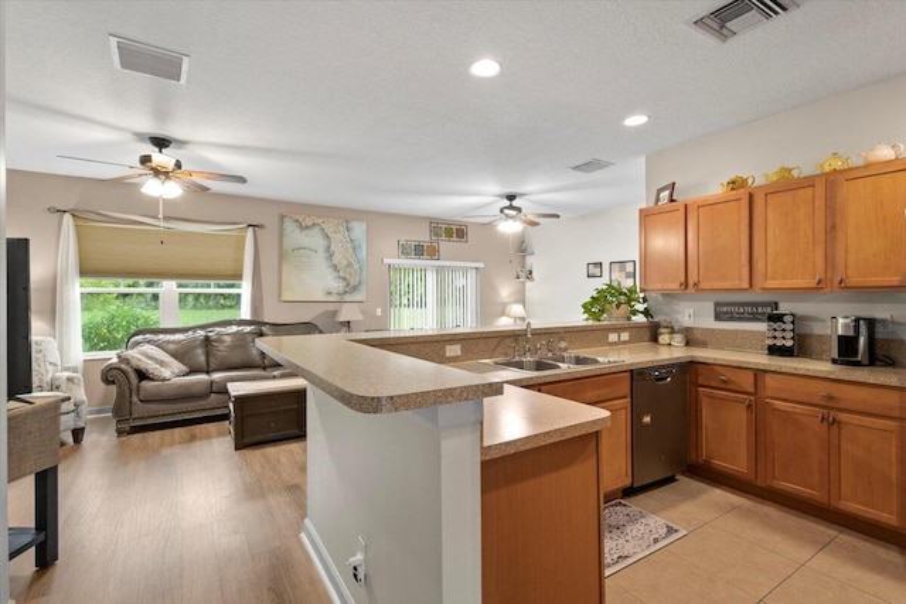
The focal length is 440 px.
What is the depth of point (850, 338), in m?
2.668
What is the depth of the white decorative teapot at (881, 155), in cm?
253.5
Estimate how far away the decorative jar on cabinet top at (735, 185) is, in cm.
322.3
